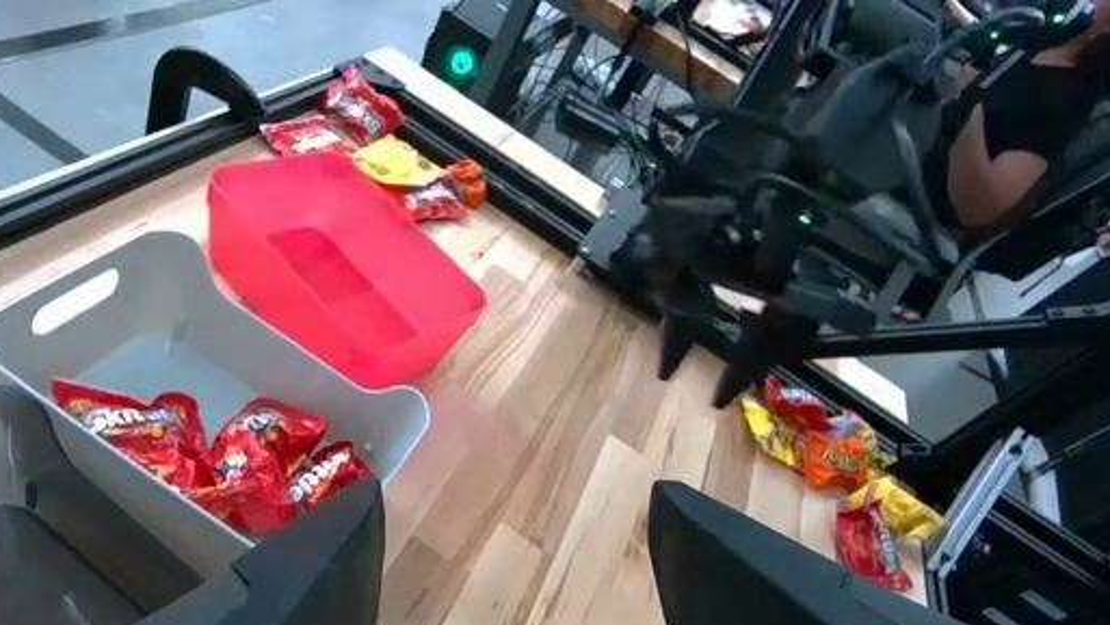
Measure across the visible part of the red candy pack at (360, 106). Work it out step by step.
True size ~ 6.9 cm
Endpoints: (338, 84), (387, 133)
Size in the image = sqrt((387 - 338)**2 + (133 - 84)**2) = 69 px
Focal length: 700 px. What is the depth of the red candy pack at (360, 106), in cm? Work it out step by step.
Depth = focal length * true size / size in the image = 700 * 6.9 / 69 = 70.0 cm
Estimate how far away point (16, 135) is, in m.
1.74
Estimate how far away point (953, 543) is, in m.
0.64
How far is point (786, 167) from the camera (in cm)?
43.0
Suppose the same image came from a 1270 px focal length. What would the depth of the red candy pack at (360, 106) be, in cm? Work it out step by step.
Depth = focal length * true size / size in the image = 1270 * 6.9 / 69 = 127.0 cm
